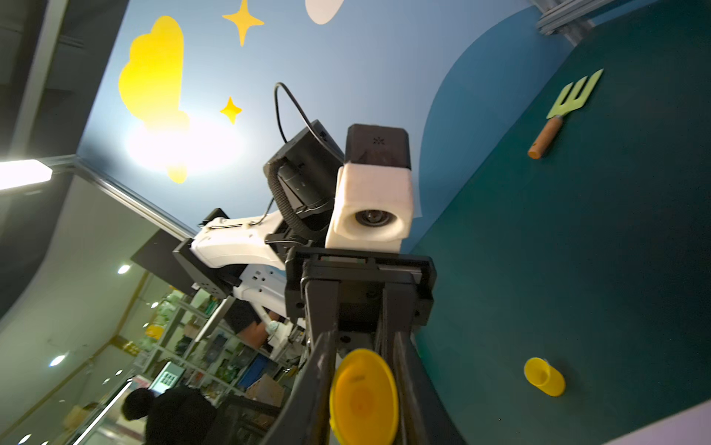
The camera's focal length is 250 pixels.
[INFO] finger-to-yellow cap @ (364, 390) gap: 1.8 cm
